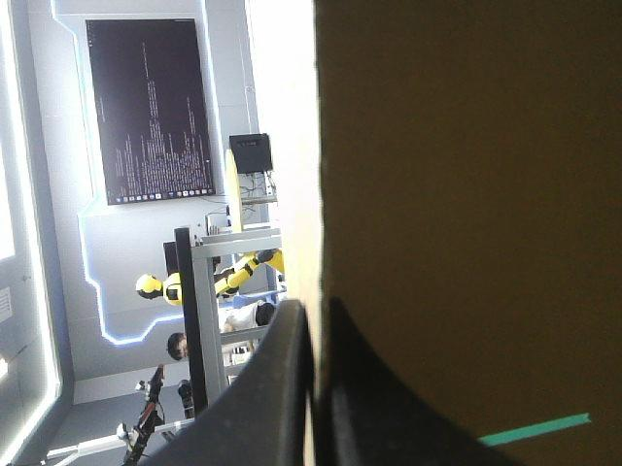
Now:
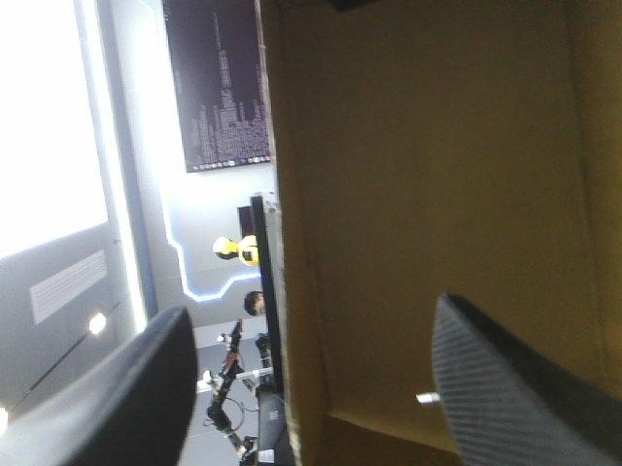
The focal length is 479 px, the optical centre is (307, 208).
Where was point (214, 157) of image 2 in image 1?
[139, 189]
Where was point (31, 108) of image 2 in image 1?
out of view
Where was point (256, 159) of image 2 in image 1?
[184, 193]
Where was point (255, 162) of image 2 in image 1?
[183, 196]
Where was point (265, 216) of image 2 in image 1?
[192, 251]
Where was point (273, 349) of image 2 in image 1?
[195, 398]
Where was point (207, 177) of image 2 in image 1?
[131, 210]
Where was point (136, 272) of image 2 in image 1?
[46, 313]
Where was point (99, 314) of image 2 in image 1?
[2, 359]
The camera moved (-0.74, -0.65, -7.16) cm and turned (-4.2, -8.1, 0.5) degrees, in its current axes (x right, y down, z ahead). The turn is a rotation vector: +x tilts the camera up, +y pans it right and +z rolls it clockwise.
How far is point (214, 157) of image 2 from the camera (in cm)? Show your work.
Same point in image 1: (139, 189)
Lens distortion: small
With the camera's turn undone = (139, 189) rotated by (4.2, 8.1, -0.5) degrees = (211, 156)
Parallax in x = 211 - 214 = -3 px, too small to triangulate
Depth by eye ~ 573.1 cm
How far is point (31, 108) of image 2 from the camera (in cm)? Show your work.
Same point in image 1: out of view, so can't triangulate
Depth by eye ~ 388.4 cm
